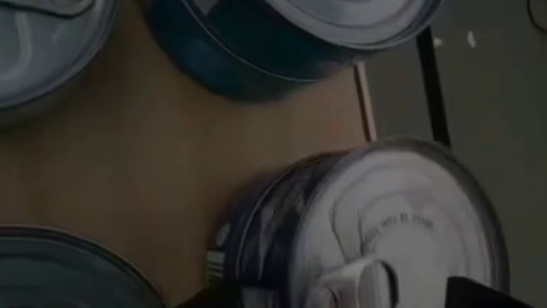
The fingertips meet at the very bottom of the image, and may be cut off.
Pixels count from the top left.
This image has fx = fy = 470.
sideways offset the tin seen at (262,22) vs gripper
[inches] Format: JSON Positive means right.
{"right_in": -0.8}
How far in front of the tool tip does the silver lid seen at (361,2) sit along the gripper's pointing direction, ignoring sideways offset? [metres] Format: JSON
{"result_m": 0.045}
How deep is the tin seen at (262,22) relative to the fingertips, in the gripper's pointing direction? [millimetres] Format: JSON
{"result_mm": 38}
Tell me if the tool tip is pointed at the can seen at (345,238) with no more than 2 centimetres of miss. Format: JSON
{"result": true}
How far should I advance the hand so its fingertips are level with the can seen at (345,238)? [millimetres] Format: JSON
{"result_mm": 15}
